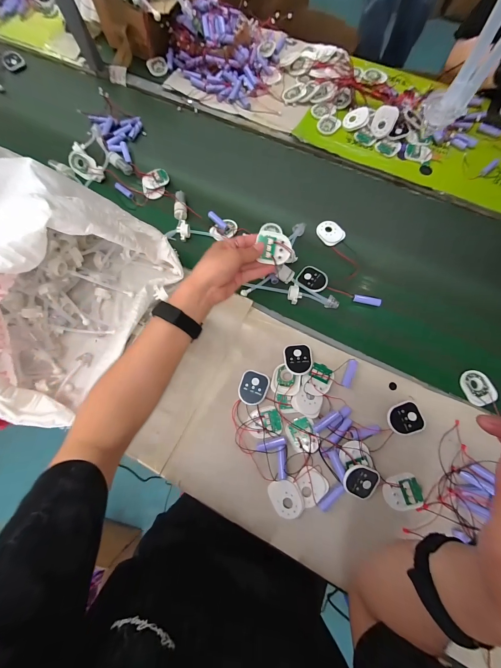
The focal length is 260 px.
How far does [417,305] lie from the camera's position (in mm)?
666

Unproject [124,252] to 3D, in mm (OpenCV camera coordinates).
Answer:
(-254, -164, 533)

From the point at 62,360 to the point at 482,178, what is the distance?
96.3 centimetres

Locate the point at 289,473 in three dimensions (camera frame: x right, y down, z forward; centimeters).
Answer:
(6.3, 22.6, 42.8)

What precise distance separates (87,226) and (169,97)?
61.0cm

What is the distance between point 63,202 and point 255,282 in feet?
1.044

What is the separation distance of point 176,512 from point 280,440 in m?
0.322

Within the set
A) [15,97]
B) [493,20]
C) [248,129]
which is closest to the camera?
[493,20]

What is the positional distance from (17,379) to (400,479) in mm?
641

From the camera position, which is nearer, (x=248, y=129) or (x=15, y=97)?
(x=248, y=129)

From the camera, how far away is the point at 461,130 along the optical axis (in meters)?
0.624

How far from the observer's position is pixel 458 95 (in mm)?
128

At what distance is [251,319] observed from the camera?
1.650 feet

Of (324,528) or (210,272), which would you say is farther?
(324,528)

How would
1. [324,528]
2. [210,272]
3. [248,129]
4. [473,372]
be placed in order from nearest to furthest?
[210,272] → [324,528] → [473,372] → [248,129]

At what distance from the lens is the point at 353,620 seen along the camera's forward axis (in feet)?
1.093

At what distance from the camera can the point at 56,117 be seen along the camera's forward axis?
91.7cm

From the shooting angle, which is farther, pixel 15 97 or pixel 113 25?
pixel 15 97

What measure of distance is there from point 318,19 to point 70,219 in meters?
2.113

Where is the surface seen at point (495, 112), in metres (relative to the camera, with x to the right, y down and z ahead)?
(0.631, -0.572, 0.680)

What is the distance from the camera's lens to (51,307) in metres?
0.477

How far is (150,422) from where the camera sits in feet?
1.547

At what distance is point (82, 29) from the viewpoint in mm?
683
